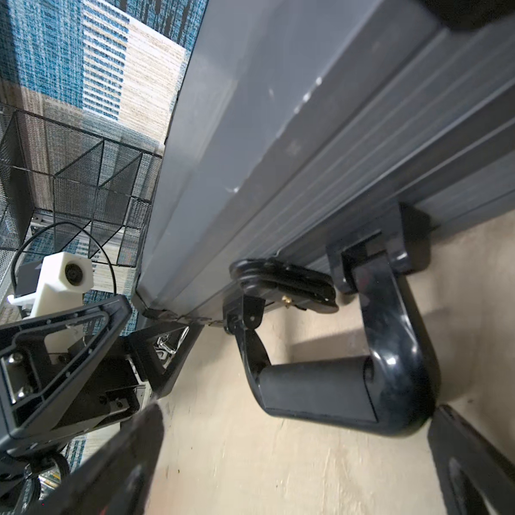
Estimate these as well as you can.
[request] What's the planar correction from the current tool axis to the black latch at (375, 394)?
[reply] right 2.6cm; up 0.5cm
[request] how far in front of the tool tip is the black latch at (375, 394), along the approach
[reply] 0.6cm
